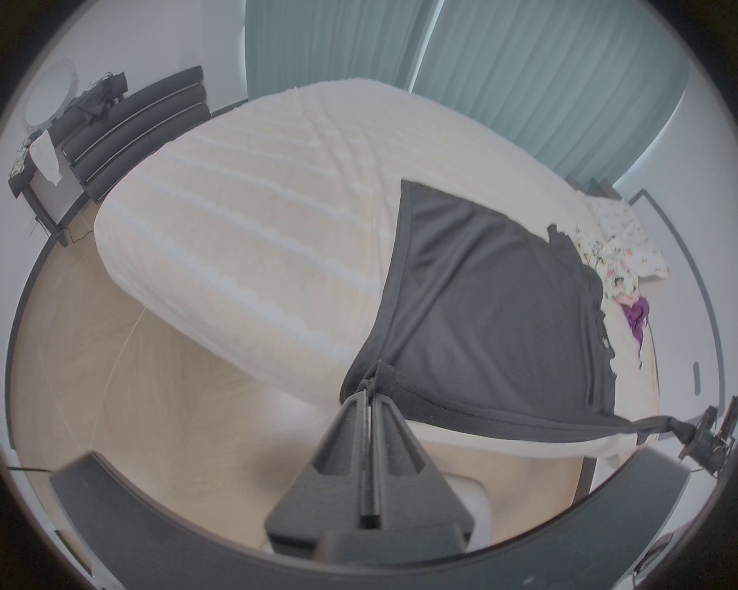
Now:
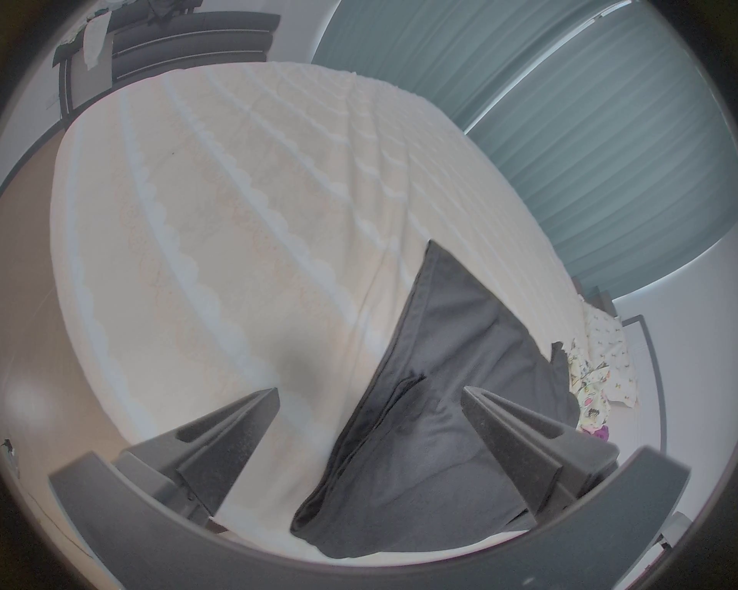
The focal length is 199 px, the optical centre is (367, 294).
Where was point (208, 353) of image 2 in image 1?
[300, 262]
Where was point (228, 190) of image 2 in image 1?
[271, 193]
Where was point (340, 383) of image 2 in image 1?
[375, 259]
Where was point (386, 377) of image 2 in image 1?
[399, 250]
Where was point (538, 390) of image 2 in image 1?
[539, 259]
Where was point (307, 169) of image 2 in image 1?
[307, 168]
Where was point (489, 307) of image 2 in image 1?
[463, 206]
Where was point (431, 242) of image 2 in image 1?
[402, 180]
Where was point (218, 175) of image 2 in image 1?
[260, 188]
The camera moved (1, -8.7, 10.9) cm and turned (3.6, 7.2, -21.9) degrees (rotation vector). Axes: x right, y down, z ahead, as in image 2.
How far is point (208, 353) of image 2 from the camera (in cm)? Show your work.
Same point in image 1: (300, 262)
Lens distortion: too large to triangulate
Depth ≈ 9.6 cm
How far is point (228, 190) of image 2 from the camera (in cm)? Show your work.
Same point in image 1: (271, 193)
Lens distortion: too large to triangulate
Depth ≈ 13.5 cm
